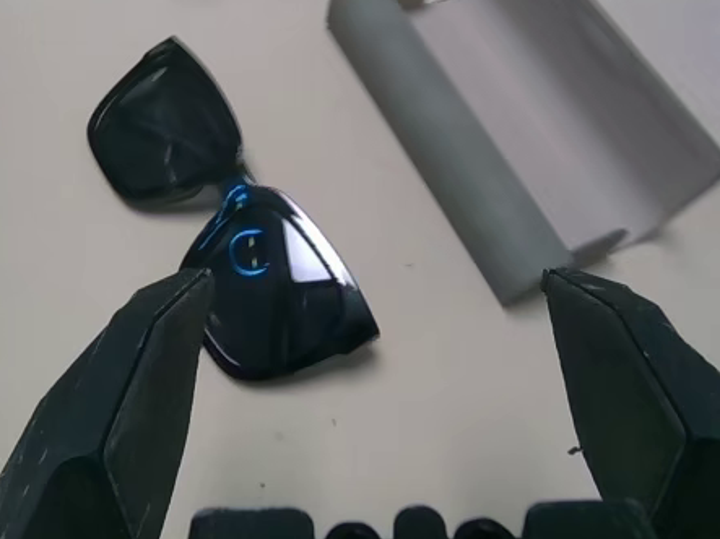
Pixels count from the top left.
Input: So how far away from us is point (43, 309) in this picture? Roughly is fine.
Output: Its depth is about 198 mm.
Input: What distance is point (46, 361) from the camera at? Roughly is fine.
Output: Looks like 192 mm.
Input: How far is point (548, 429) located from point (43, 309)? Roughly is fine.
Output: Looks like 175 mm.
